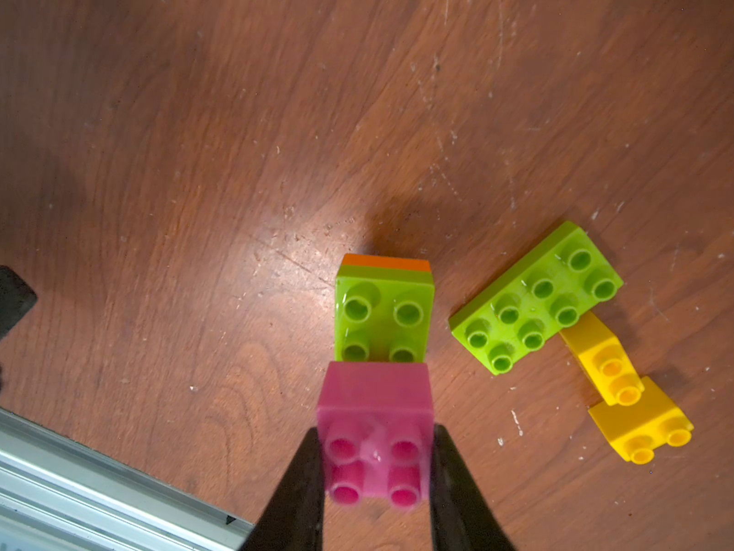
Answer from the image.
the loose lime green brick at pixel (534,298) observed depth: 12.1 centimeters
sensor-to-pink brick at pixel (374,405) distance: 8.0 centimeters
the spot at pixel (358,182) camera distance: 12.3 centimeters
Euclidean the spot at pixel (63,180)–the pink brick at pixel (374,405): 15.8 centimeters
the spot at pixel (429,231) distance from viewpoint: 12.8 centimeters
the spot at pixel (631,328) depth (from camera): 13.6 centimeters
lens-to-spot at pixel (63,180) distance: 13.7 centimeters
